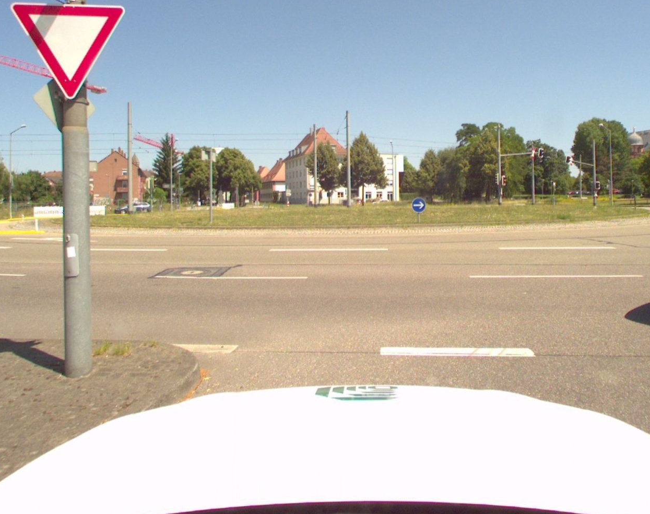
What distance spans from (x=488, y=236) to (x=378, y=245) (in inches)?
164

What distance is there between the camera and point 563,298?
7090 millimetres

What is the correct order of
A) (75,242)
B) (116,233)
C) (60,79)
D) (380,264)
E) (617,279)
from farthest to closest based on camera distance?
(116,233) > (75,242) > (380,264) > (617,279) > (60,79)

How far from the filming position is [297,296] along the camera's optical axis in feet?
25.0

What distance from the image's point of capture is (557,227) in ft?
61.0

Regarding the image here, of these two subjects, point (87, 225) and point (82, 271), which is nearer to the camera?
point (82, 271)

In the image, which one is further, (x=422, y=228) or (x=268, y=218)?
(x=268, y=218)

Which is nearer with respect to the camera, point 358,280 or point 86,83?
point 86,83

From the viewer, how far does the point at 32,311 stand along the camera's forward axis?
730cm

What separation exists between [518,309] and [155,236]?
15074mm

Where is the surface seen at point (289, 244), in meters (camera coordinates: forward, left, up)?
(14.99, 1.01, 0.42)

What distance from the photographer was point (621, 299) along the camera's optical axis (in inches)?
273

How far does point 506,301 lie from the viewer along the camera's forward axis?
6.94 m

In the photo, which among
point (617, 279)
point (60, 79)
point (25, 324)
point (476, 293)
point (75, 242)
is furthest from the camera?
point (75, 242)

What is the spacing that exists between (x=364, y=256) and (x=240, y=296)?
15.2ft

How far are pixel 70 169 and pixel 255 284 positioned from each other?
32526mm

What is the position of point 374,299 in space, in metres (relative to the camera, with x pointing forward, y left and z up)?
(7.35, -0.72, -0.58)

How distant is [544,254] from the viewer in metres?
11.4

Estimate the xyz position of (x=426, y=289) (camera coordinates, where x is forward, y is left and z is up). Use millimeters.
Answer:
(7957, -1605, -480)

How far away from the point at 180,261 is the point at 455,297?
688 centimetres

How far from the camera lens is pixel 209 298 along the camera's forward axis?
25.5ft

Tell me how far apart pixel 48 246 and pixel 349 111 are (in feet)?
103

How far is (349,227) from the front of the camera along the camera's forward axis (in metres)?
19.8
